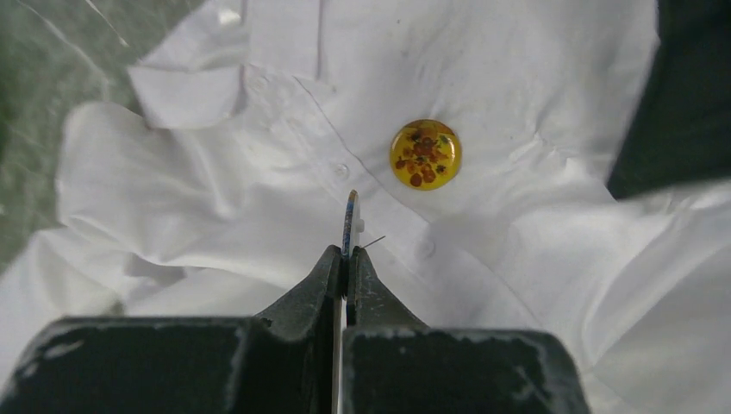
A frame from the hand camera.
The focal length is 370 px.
Input: Please report the distance between the lens and the spot at (121, 230). [centimeters] Round it. Say it as you would aloud.
Output: Twenty-one centimetres
Input: what's the real distance the spot at (615, 250) to the spot at (470, 33)
[centimeters] Round it. Say it as you would aloud.
Output: Fifteen centimetres
Input: Which of these two is further from the camera: the spot at (615, 250), the spot at (588, 94)?
Output: The spot at (588, 94)
Input: Find out if the spot at (152, 25) is farther than 18 centimetres from the camera
Return a boolean.
Output: True
Input: What's the distance to the spot at (96, 238) from the camera position in centimeters? Round it. Say it as you would aloud.
Output: Twenty-two centimetres
Input: The spot at (470, 33) and the spot at (588, 299): which of them is farther from the lens?
Output: The spot at (470, 33)
